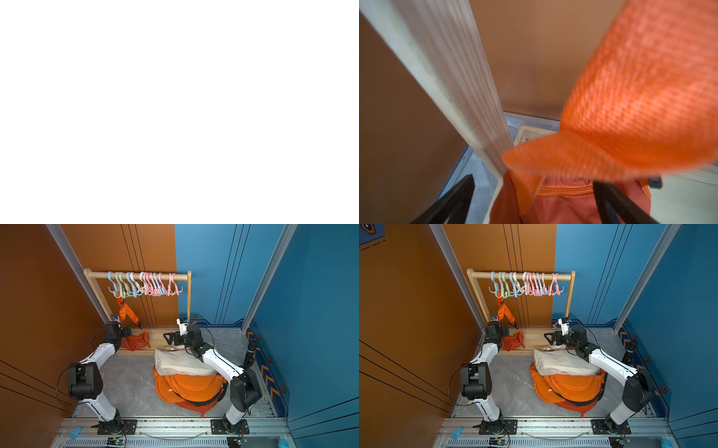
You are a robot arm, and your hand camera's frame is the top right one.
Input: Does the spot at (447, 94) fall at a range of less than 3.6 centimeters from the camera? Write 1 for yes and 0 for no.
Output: 0
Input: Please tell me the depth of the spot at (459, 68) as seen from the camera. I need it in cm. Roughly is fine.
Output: Approximately 8 centimeters.
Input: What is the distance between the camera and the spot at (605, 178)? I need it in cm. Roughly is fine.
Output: Approximately 7 centimeters.
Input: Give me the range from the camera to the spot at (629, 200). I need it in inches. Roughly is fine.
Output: Looks like 3 inches.
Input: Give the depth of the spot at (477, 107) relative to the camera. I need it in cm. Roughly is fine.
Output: About 10 centimeters.
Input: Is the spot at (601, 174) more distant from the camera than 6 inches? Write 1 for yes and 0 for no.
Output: 0
